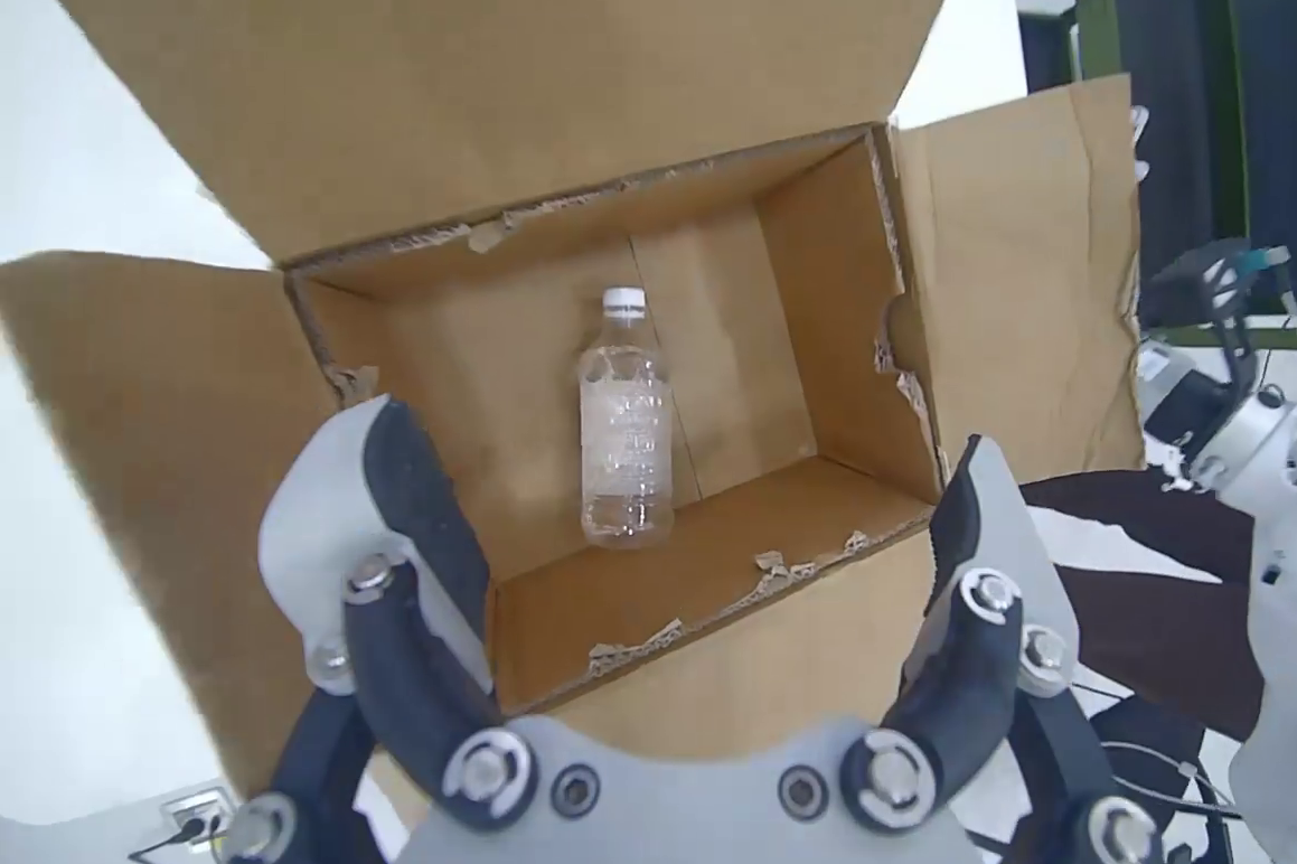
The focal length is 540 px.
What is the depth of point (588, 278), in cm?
39.9
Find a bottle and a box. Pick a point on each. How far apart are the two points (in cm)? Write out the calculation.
Bottle: pixel (627, 407), depth: about 35.1 cm
Box: pixel (477, 95), depth: about 18.3 cm
Difference in the image plane: about 11.1 cm
Depth difference = 35.1 - 18.3 = 16.8 cm
Distance = sqrt(difference in the image plane^2 + depth difference^2) = sqrt(11.1^2 + 16.8^2) = 20.1 cm
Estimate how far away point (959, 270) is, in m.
0.303
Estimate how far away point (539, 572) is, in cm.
40.4
